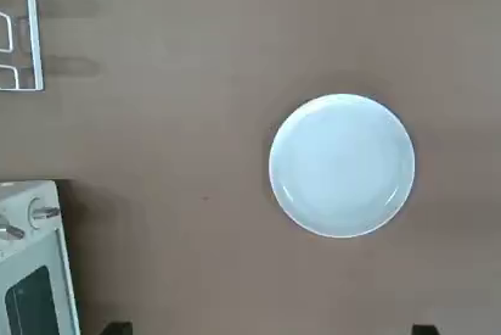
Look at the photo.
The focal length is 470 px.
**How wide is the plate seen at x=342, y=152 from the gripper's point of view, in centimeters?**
18.3 centimeters.

